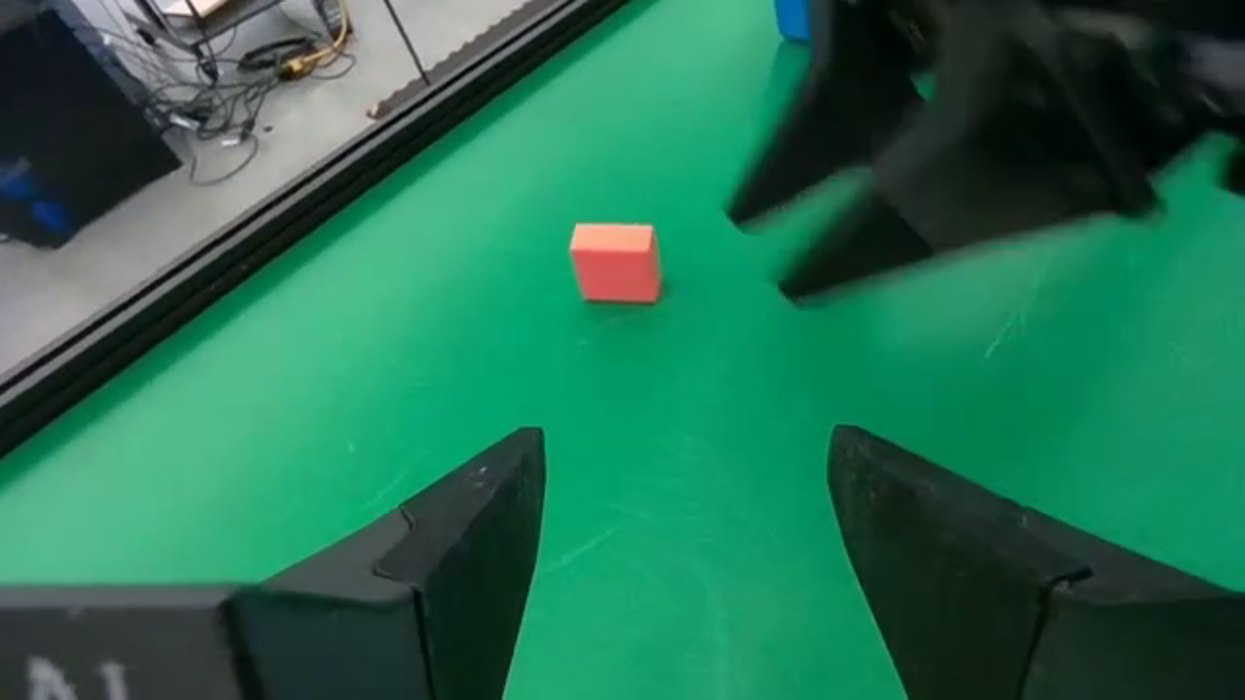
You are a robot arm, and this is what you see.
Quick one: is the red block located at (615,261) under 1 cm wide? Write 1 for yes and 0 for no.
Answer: 0
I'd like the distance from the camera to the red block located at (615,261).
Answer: About 245 mm.
